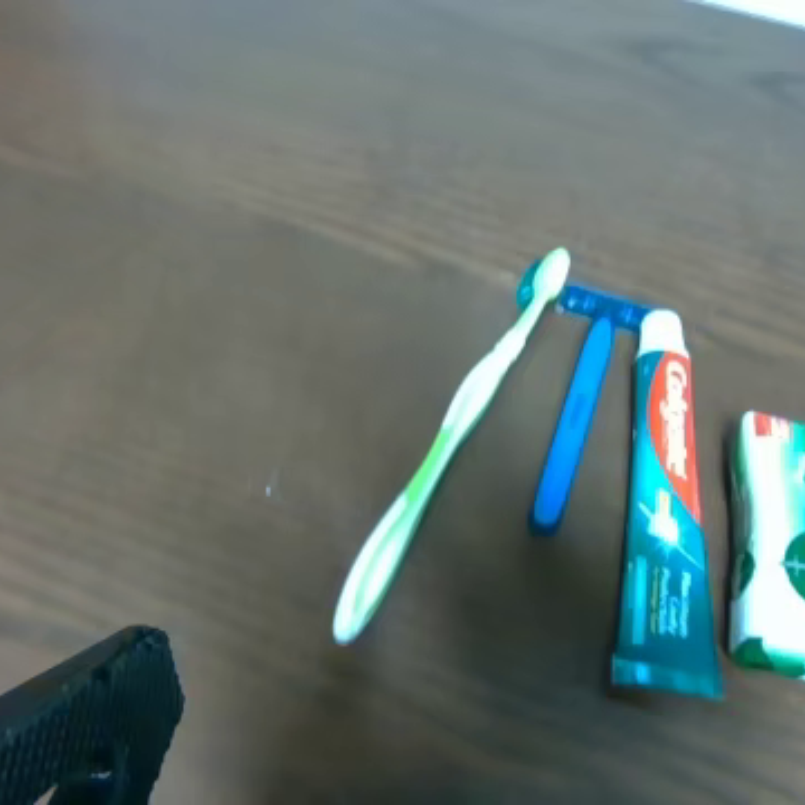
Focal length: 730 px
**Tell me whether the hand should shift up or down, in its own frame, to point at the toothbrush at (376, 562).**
down

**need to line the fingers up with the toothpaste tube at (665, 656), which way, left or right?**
right

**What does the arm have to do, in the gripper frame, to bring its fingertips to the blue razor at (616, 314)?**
right: 47 millimetres, down: 27 millimetres, forward: 217 millimetres

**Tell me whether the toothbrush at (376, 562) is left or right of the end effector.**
left

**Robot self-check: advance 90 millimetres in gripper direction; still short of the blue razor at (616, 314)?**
yes

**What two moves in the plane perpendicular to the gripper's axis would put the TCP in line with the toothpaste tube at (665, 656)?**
right: 49 millimetres, down: 92 millimetres

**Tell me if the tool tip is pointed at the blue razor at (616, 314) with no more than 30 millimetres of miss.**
no

